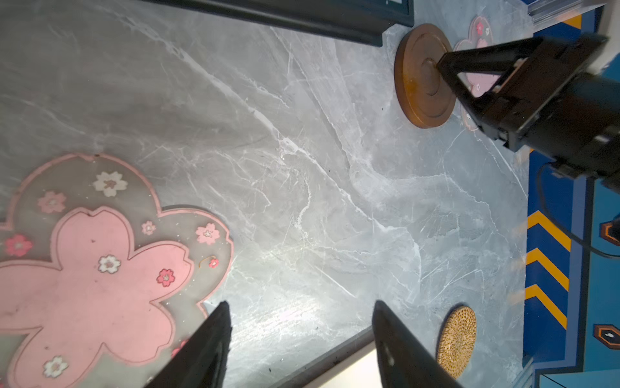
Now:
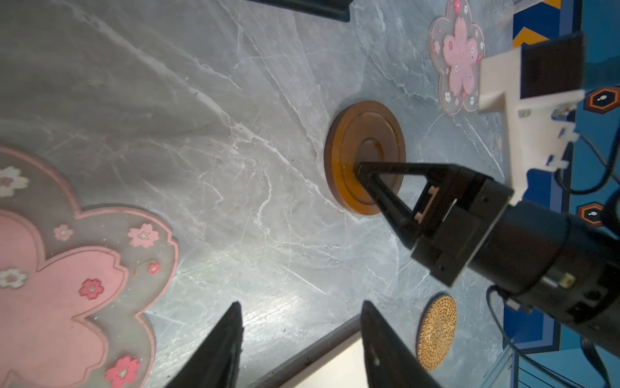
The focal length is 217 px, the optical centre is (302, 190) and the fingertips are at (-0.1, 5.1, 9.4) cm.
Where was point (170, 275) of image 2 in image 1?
[226, 270]
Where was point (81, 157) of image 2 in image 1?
[164, 165]
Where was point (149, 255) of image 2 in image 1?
[211, 251]
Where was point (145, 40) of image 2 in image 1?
[217, 67]
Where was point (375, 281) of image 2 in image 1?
[398, 288]
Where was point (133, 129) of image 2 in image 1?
[204, 142]
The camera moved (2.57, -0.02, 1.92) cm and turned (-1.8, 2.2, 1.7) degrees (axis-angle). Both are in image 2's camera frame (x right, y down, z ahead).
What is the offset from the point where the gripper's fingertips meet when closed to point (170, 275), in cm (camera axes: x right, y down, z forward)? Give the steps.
Match in image 1: (226, 270)
Lens distortion: small
Corrected for the turn = (226, 270) rotated by (1.8, -2.2, -1.7) degrees = (220, 266)
Parallax in x = 220 - 170 = 50 px
Pixels from centre = 220 - 302 = -82 px
Depth = (focal length * move right - pixels from centre * move ahead) / parallax = (217 * 2.57 - (-82) * 1.92) / 50 = (557.69 - (-157.44)) / 50 = 715.13 / 50 = 14.3 cm
Right of the camera ~ -8.6 cm
Down from the camera ~ 5.3 cm
Offset = (right, down, depth) - fingertips = (-8.6, 5.3, 14.3) - (-0.1, 5.1, 9.4) = (-8.5, 0.2, 4.9) cm
Would closing now pinch that exact spot? no
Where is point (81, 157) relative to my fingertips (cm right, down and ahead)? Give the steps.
Match in image 1: (164, 165)
Lens distortion: small
Corrected for the turn = (164, 165) rotated by (1.8, -2.2, -1.7) degrees = (151, 162)
Parallax in x = 151 - 81 = 70 px
Pixels from centre = 151 - 302 = -151 px
Depth = (focal length * move right - pixels from centre * move ahead) / parallax = (217 * 2.57 - (-151) * 1.92) / 70 = (557.69 - (-289.92)) / 70 = 847.61 / 70 = 12.1 cm
Right of the camera = (x - centre x) * depth / focal length = (81 - 302) * 12.1 / 217 = -12.3 cm
Down from the camera = (y - centre y) * depth / focal length = (157 - 190) * 12.1 / 217 = -1.8 cm
Offset = (right, down, depth) - fingertips = (-12.3, -1.8, 12.1) - (-0.1, 5.1, 9.4) = (-12.2, -6.9, 2.7) cm
Would closing now pinch that exact spot? no
